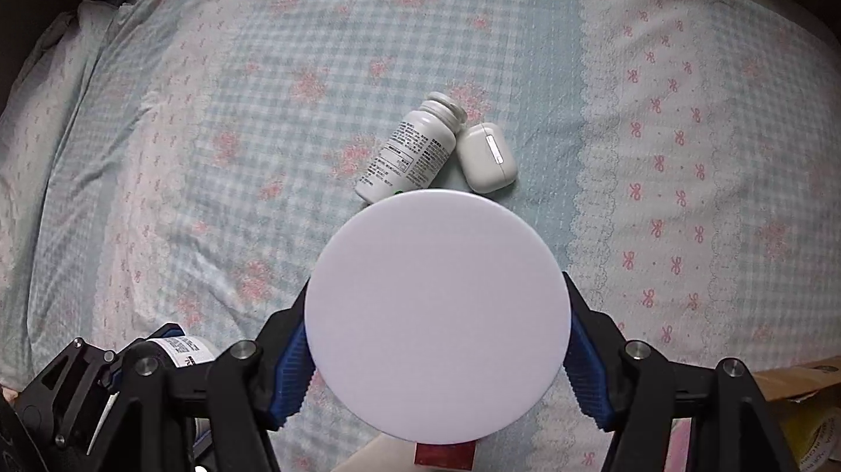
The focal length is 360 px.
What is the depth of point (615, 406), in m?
0.060
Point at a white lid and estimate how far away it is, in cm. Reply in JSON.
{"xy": [438, 306], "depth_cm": 8.2}
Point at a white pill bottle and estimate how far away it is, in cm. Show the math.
Pixel: (423, 143)
Endpoints: (391, 136), (438, 171)
Size in the image = √((438 - 391)² + (171 - 136)²) = 59 px
Real size ≈ 4.7 cm
Depth = focal length · real size / size in the image = 360 · 4.7 / 59 = 28.7 cm
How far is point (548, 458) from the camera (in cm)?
23.3
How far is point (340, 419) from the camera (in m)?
0.264
